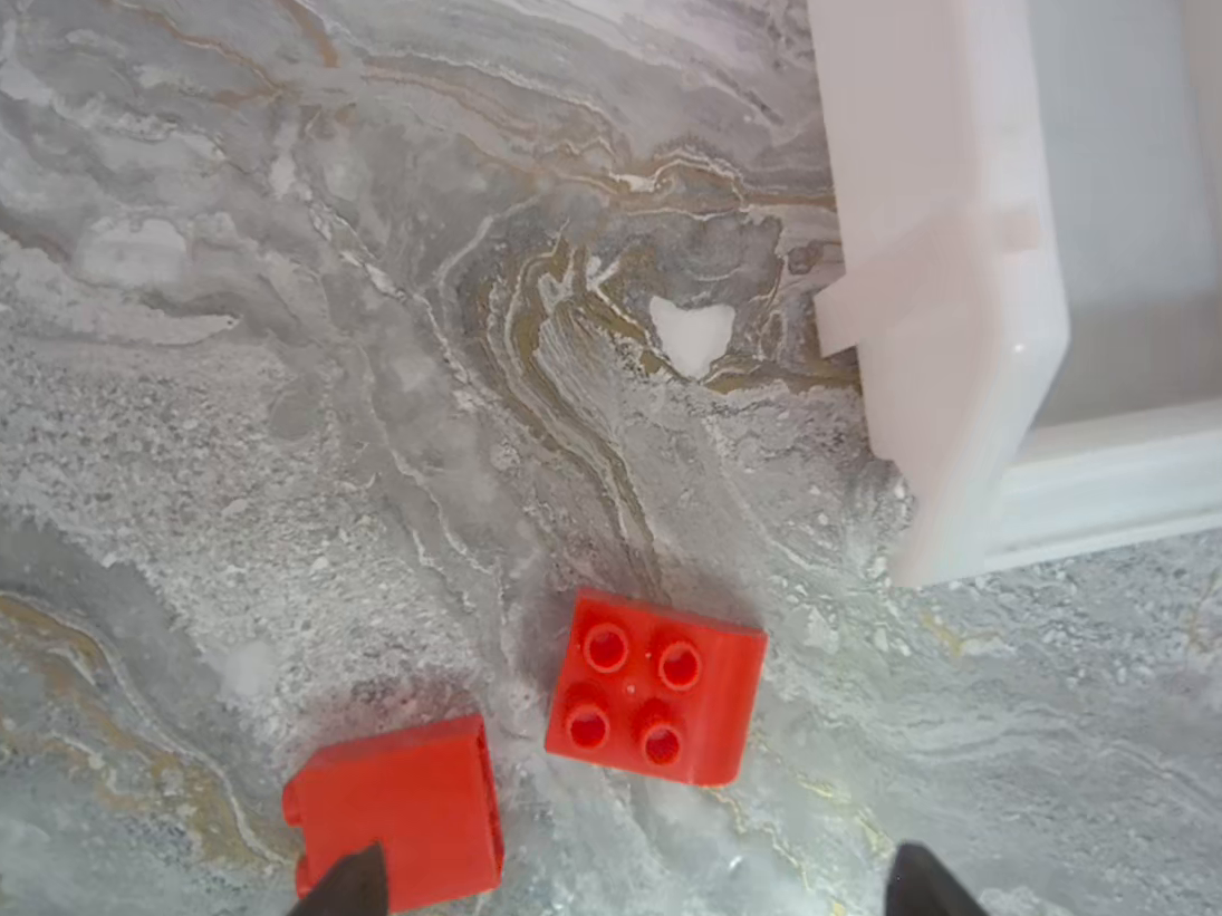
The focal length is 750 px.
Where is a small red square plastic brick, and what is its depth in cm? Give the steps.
Pixel: (403, 789)
Edge pixels: (305, 841), (496, 800)
Apparent size = √((496 - 305)² + (841 - 800)²) = 195 px
True size ≈ 4.0 cm
Depth = focal length × true size / apparent size = 750 × 4.0 / 195 = 15.4 cm
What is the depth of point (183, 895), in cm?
17.1
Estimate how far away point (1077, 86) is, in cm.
19.4
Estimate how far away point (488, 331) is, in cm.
18.0
